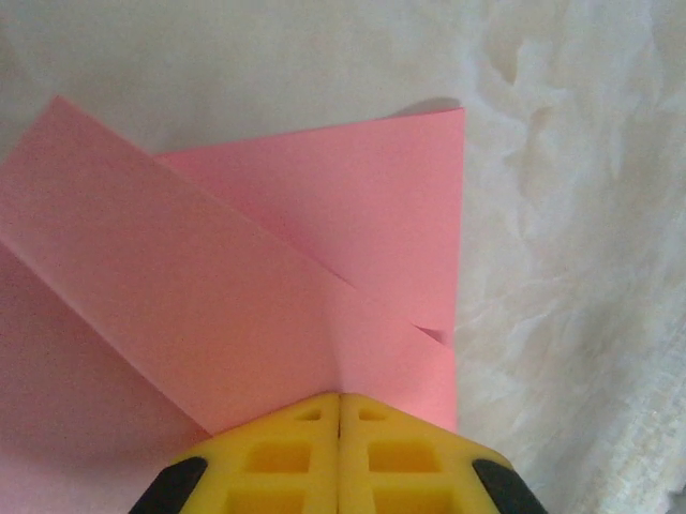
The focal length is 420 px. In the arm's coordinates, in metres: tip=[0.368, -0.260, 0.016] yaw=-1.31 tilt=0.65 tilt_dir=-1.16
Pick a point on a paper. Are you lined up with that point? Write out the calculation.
Paper: at (247, 307)
Spot straight below the gripper: (334, 409)
Gap right in the picture ≈ -0.019 m
Gap up in the picture ≈ 0.032 m
Picture right, in the arm's axes = (cos(yaw), sin(yaw)) = (cos(-1.31), sin(-1.31)) = (0.258, -0.966)
Picture up, in the arm's axes = (-sin(yaw), cos(yaw)) = (0.966, 0.258)
Move = gap right · picture right + gap up · picture up = -0.019 · (0.258, -0.966) + 0.032 · (0.966, 0.258) = (0.026, 0.027) m
Target = tip + move = (0.368, -0.260) + (0.026, 0.027) = (0.394, -0.233) m
Length of the move = √(0.026² + 0.027²) = 0.037 m
Lined up (within 0.02 m)? 0.037 ≥ 0.02, so no
